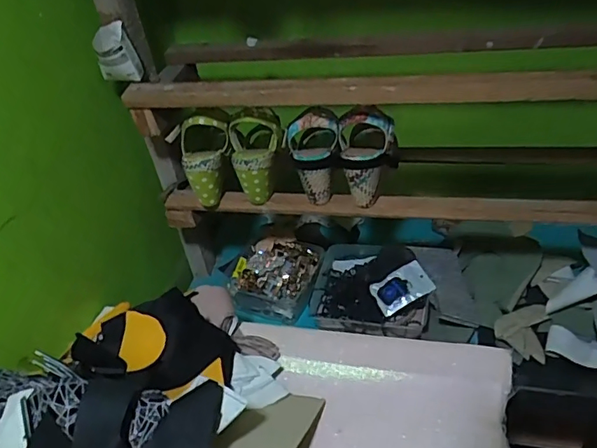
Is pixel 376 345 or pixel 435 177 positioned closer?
pixel 376 345

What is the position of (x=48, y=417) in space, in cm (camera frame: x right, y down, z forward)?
(-24.5, 19.0, 48.7)

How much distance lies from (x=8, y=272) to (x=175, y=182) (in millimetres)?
334

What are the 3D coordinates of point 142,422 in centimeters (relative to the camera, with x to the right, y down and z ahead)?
(-15.7, 20.0, 50.1)

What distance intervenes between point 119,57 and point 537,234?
768 mm

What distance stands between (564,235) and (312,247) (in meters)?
0.45

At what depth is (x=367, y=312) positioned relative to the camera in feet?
2.76

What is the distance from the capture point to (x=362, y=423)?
618 millimetres

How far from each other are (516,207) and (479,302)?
0.24m

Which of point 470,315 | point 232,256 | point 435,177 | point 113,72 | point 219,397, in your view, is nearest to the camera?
point 219,397

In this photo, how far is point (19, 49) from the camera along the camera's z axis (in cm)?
61.7

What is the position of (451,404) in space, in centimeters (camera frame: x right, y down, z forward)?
(19.2, 22.6, 62.4)

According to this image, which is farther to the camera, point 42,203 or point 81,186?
point 81,186

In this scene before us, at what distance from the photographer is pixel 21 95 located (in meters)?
0.62

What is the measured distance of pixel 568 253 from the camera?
36.11 inches

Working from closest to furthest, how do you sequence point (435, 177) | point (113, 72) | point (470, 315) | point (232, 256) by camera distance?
point (113, 72) → point (470, 315) → point (435, 177) → point (232, 256)

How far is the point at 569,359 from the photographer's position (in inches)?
29.92

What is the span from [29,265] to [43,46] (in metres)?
0.28

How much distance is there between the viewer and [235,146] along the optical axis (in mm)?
786

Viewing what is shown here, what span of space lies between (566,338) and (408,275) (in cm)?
26.0

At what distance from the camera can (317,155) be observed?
0.71 metres

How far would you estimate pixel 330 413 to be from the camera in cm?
63.3

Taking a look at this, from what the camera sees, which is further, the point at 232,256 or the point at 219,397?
the point at 232,256
